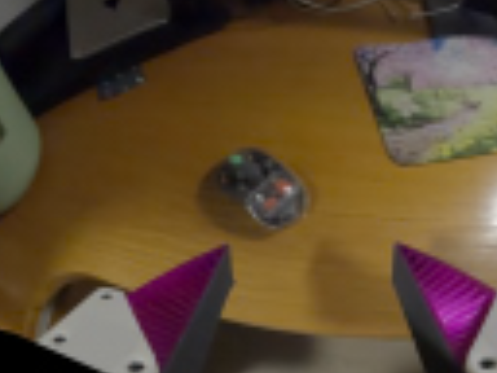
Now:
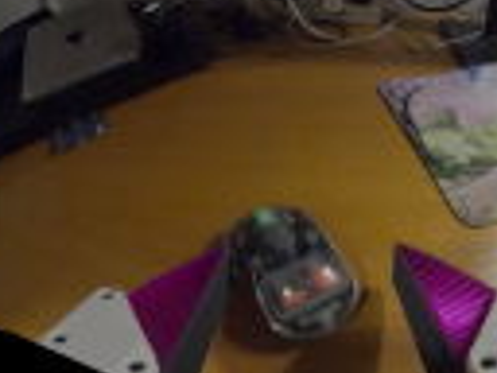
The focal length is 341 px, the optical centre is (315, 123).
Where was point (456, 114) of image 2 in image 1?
[411, 78]
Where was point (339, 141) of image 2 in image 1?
[315, 93]
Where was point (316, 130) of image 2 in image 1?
[300, 83]
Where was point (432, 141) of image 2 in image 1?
[385, 98]
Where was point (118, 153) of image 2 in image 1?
[154, 97]
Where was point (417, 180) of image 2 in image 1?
[366, 126]
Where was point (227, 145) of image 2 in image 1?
[234, 93]
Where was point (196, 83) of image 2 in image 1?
[213, 42]
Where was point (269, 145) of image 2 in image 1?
[265, 94]
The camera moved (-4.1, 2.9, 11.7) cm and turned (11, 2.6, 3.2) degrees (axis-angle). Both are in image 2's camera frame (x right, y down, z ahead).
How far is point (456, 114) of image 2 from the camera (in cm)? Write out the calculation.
In image 1: (411, 78)
Lens distortion: too large to triangulate
Estimated depth ≈ 34.5 cm
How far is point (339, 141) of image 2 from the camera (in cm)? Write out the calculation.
In image 1: (315, 93)
Lens distortion: small
With the camera's turn undone = (315, 93) rotated by (-11, -2.6, -3.2) degrees = (300, 159)
Parallax in x = 300 − 339 = -39 px
Pixels from centre = 300 − 315 = -15 px
Depth = (focal length × move right − pixels from centre × move ahead) ÷ parallax = (341 × (-4.1) − (-15) × 11.7) ÷ (-39) = (-1398.1 − (-175.5)) ÷ (-39) = -1222.6 ÷ (-39) = 31.3 cm
